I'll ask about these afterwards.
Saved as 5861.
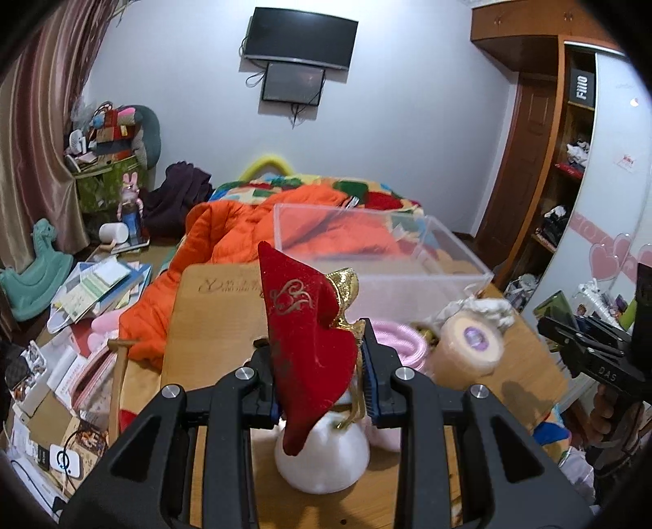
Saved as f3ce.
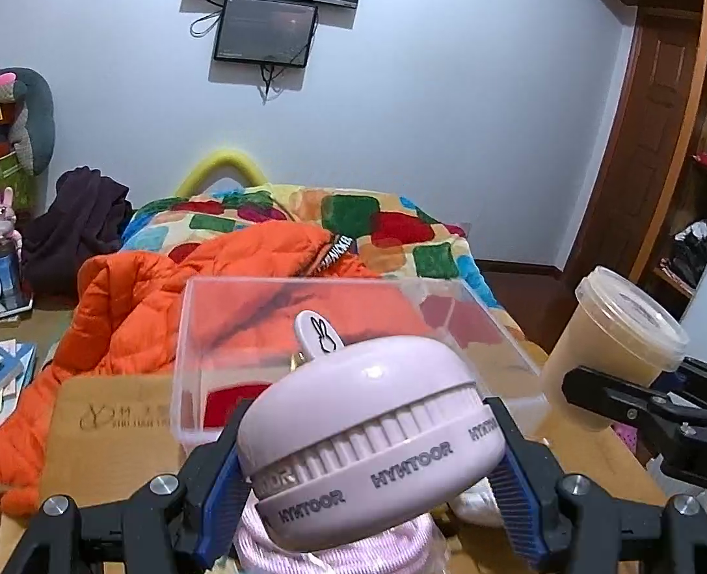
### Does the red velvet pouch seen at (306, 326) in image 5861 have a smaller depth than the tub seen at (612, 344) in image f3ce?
yes

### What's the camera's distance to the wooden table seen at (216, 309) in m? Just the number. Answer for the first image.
0.255

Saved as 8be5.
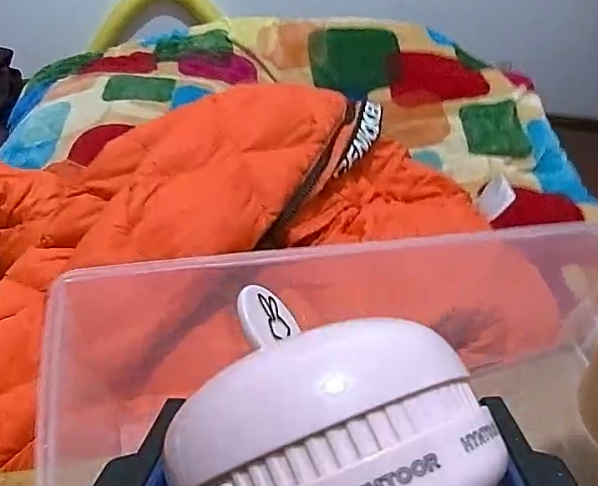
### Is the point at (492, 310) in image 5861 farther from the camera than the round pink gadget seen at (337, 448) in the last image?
yes

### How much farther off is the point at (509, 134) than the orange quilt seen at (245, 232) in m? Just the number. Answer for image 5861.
1.316

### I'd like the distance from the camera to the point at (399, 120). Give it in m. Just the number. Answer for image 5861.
1.687

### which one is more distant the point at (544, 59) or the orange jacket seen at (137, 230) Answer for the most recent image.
point at (544, 59)

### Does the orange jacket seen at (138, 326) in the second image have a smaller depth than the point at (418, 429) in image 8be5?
no

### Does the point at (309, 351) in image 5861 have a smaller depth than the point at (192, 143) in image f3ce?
yes

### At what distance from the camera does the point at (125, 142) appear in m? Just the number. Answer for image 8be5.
0.309

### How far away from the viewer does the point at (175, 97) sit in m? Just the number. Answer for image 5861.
1.236

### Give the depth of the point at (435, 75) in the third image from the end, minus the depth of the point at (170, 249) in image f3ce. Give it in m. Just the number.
0.719

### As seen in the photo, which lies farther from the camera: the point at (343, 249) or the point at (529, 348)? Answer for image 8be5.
point at (529, 348)

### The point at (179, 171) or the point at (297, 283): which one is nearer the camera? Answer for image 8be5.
point at (297, 283)

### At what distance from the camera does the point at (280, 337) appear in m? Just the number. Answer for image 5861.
0.078

